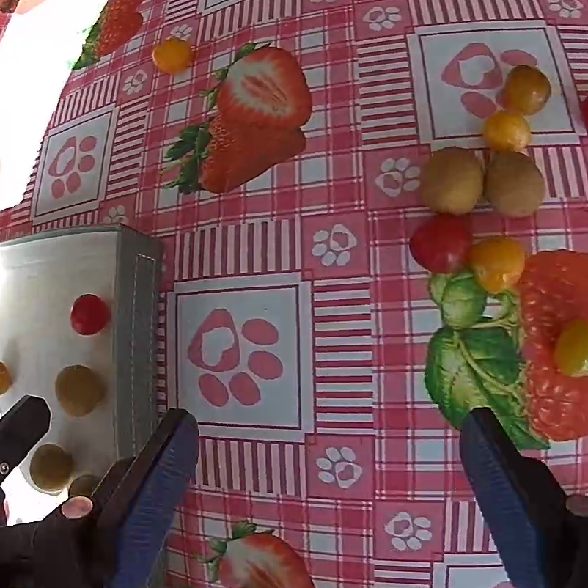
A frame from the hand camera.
Q1. I need the width of the red cherry tomato at pixel 442,241.
A1. 22 millimeters

Q2. please estimate depth for the red cherry tomato at pixel 442,241
[A] 164 millimeters [B] 352 millimeters
A2. A

